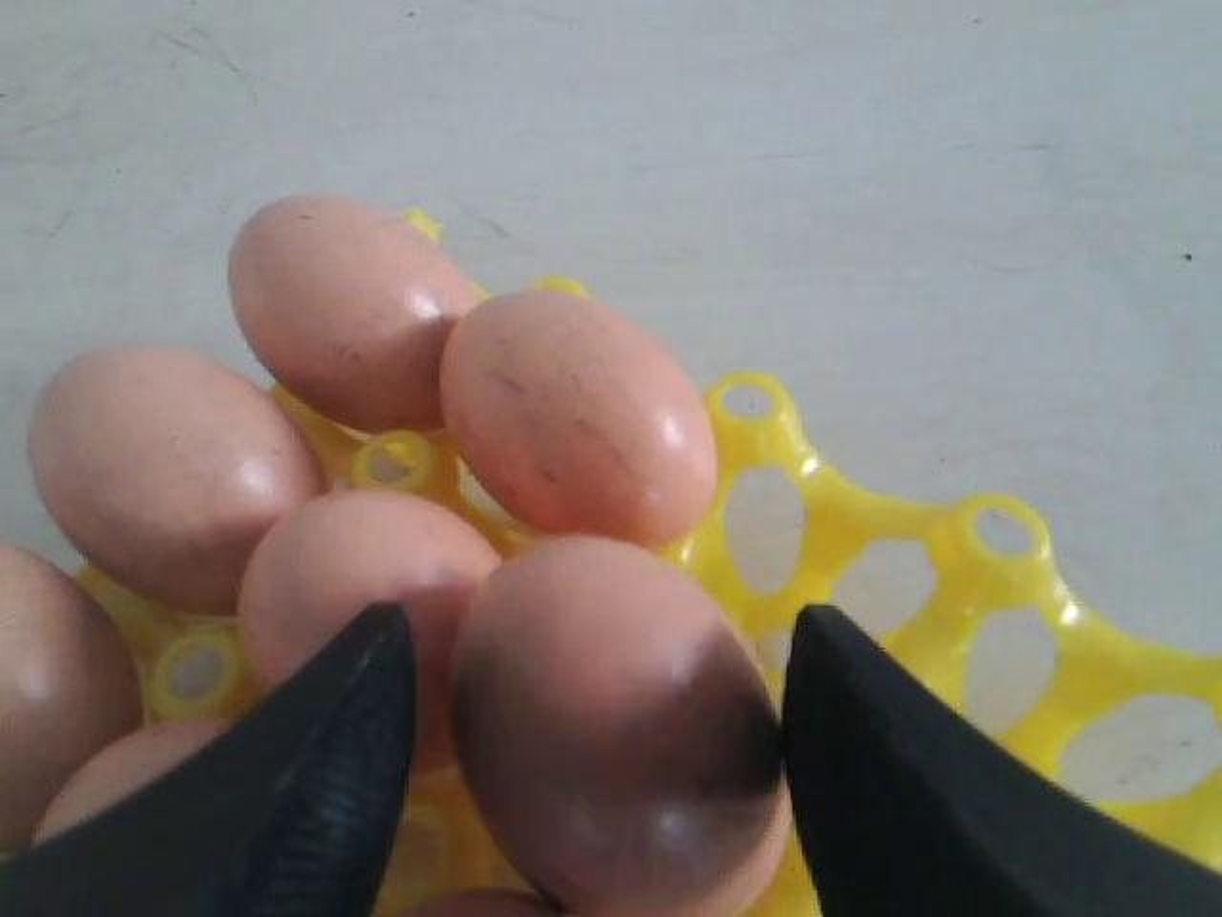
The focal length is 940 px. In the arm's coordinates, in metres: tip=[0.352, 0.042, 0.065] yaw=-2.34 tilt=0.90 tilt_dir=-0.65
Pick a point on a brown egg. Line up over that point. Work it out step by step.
Brown egg: at (611, 734)
Spot straight below the gripper: (602, 666)
Gap right in the image: about 0.003 m
Gap up in the image: about -0.010 m
Image right, in the arm's axes = (cos(yaw), sin(yaw)) = (cos(-2.34), sin(-2.34)) = (-0.696, -0.718)
Image up, in the arm's axes = (-sin(yaw), cos(yaw)) = (0.718, -0.696)
Move = gap right * image right + gap up * image up = 0.003 * (-0.696, -0.718) + (-0.010) * (0.718, -0.696) = (-0.009, 0.005) m
New position = tip + move = (0.352, 0.042) + (-0.009, 0.005) = (0.343, 0.047) m
Distance to move = sqrt((-0.009)^2 + 0.005^2) = 0.010 m
Lined up before moving (within 0.02 m)? 0.010 < 0.02, so yes
